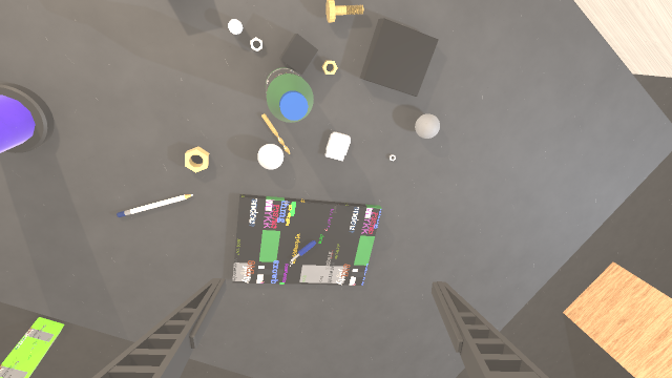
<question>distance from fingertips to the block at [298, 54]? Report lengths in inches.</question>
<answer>Approximately 16.4in</answer>
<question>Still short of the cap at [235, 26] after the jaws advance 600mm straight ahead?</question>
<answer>No</answer>
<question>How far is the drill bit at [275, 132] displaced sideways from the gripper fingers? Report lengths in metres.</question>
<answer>Left 0.094m</answer>
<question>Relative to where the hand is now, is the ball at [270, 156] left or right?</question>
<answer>Left</answer>
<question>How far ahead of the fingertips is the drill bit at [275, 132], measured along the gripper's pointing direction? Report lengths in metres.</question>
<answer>Approximately 0.438m</answer>
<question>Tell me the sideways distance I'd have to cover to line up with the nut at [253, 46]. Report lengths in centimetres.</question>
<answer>Left 11.5cm</answer>
